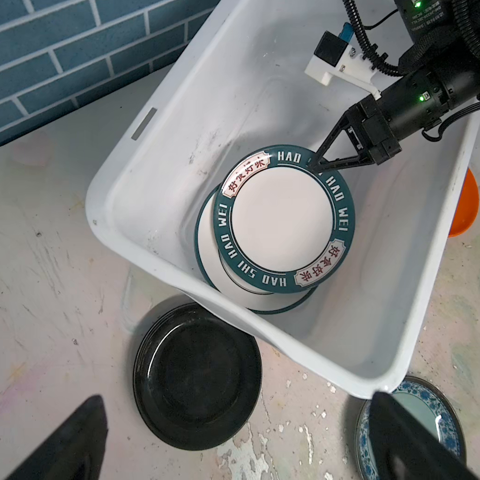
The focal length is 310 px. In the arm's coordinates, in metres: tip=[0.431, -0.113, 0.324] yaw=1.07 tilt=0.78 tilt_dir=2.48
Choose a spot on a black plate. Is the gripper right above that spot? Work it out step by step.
Black plate: pixel (197, 366)
Going straight down, the gripper lands at: (192, 351)
Error right in the picture ≈ 0.006 m
Error up in the picture ≈ -0.016 m
Picture right, in the arm's axes = (cos(yaw), sin(yaw)) = (cos(1.07), sin(1.07)) = (0.480, 0.877)
Picture up, in the arm's axes = (-sin(yaw), cos(yaw)) = (-0.877, 0.480)
Move = error right × picture right + error up × picture up = 0.006 × (0.480, 0.877) + (-0.016) × (-0.877, 0.480) = (0.017, -0.002) m
New position = tip + move = (0.431, -0.113) + (0.017, -0.002) = (0.448, -0.115) m
Length of the move = √(0.017² + (-0.002)²) = 0.017 m
Lined up (within 0.02 m)? 0.017 < 0.02, so yes
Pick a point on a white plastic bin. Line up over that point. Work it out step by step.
White plastic bin: pixel (236, 100)
Going straight down, the gripper lands at: (192, 351)
Error right in the picture ≈ 0.054 m
Error up in the picture ≈ 0.329 m
Picture right, in the arm's axes = (cos(yaw), sin(yaw)) = (cos(1.07), sin(1.07)) = (0.480, 0.877)
Picture up, in the arm's axes = (-sin(yaw), cos(yaw)) = (-0.877, 0.480)
Move = error right × picture right + error up × picture up = 0.054 × (0.480, 0.877) + 0.329 × (-0.877, 0.480) = (-0.263, 0.205) m
New position = tip + move = (0.431, -0.113) + (-0.263, 0.205) = (0.168, 0.092) m
Length of the move = √((-0.263)² + 0.205²) = 0.333 m
Lined up before moving (within 0.02 m)? 0.333 ≥ 0.02, so no
